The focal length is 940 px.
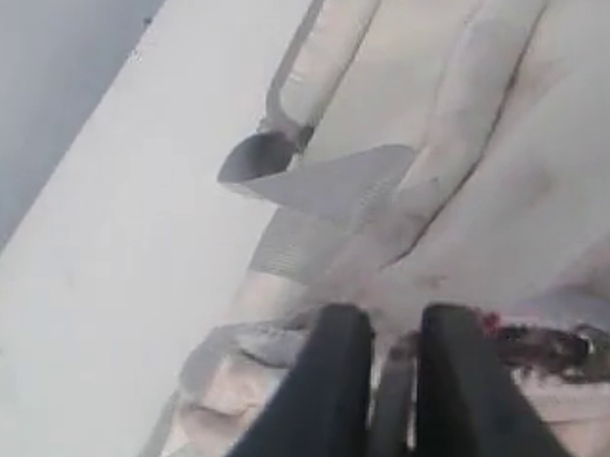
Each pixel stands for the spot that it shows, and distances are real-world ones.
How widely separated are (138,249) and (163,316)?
5.1cm

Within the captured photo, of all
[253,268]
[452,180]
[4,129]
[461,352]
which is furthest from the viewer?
[4,129]

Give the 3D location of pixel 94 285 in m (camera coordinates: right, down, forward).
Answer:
(-0.119, 0.031, 0.559)

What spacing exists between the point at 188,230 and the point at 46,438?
0.425 feet

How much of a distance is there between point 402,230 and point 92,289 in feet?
0.939

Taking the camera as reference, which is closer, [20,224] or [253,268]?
[253,268]

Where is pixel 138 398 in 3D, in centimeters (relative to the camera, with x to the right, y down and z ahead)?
(-8.4, 8.5, 50.6)

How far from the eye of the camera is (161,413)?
1.615 feet

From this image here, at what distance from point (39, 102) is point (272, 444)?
0.597 m

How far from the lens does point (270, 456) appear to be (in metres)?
0.084

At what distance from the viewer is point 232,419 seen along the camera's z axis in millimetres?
314

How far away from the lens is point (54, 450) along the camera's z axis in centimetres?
52.7

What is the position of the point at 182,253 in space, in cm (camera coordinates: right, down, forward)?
(-6.7, 1.3, 53.0)

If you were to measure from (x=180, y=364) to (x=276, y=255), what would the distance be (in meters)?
0.096

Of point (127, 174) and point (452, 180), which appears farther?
point (127, 174)

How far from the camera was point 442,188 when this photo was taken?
0.319 metres

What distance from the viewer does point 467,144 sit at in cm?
32.2

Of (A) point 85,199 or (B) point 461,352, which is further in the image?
(A) point 85,199

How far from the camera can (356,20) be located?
1.634 feet

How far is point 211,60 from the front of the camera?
0.584 metres

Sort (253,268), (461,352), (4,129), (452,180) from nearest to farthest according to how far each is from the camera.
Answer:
(461,352), (452,180), (253,268), (4,129)

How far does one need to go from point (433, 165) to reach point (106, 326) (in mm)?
278

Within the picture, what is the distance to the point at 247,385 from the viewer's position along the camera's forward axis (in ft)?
0.990
